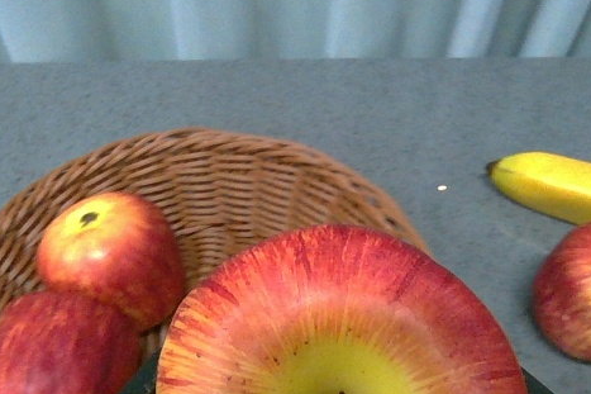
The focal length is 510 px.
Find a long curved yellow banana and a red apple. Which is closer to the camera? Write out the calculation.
Long curved yellow banana: at (575, 190), depth: about 32.8 cm
Red apple: at (111, 250), depth: about 23.1 cm
Comparison: 23.1 < 32.8
Closer: red apple
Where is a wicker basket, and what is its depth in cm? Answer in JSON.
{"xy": [229, 190], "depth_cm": 30.7}
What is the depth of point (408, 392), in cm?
7.3
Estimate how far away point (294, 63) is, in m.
0.473
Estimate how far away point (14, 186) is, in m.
0.365
